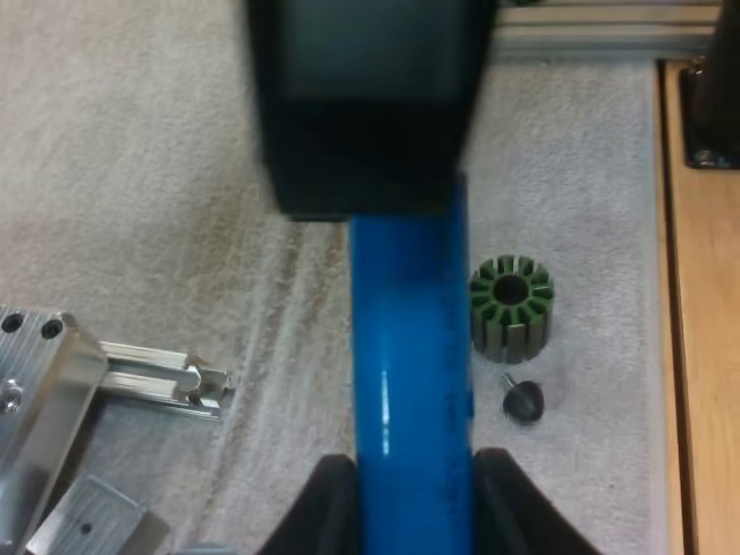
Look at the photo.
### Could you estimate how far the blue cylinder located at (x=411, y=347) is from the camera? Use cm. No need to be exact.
9

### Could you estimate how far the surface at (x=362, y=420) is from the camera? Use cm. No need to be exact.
9

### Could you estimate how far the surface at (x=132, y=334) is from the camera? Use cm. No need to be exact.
39

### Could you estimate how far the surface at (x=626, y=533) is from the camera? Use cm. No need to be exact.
30

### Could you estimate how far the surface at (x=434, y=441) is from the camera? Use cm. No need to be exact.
9

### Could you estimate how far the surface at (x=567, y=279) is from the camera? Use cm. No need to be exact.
37

